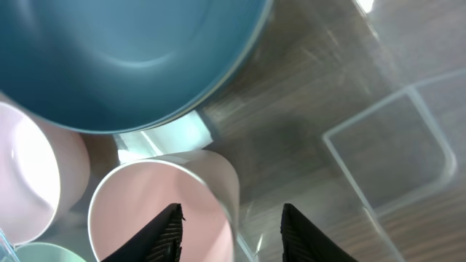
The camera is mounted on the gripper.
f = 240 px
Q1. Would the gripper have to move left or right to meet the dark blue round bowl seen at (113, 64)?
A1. left

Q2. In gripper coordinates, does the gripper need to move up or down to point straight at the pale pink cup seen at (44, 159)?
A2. down

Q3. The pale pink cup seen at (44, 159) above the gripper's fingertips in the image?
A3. yes

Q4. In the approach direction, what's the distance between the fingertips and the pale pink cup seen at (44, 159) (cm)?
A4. 12.2

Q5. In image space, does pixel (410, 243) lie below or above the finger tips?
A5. below

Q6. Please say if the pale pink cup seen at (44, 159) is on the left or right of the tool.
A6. left

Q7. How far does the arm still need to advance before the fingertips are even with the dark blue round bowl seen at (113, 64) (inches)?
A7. 4.4

